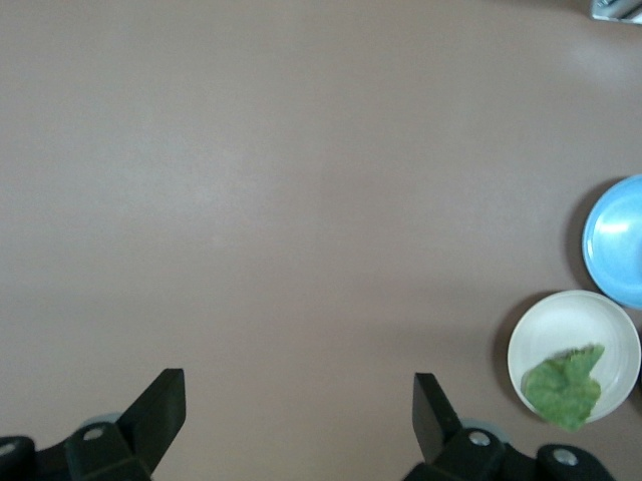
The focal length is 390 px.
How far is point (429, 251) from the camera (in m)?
0.58
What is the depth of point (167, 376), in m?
0.14
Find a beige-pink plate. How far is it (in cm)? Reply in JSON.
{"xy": [573, 326], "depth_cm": 58.9}
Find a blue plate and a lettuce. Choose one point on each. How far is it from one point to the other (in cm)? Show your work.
Blue plate: at (618, 242), depth ≈ 57.9 cm
Lettuce: at (565, 385), depth ≈ 57.7 cm
Gap across the image ≈ 23.0 cm
Depth gap = 57.9 − 57.7 = 0.2 cm
Total distance = √(gap across the image² + depth gap²) = √(23.0² + 0.2²) = 23.0 cm
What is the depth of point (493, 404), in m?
0.60
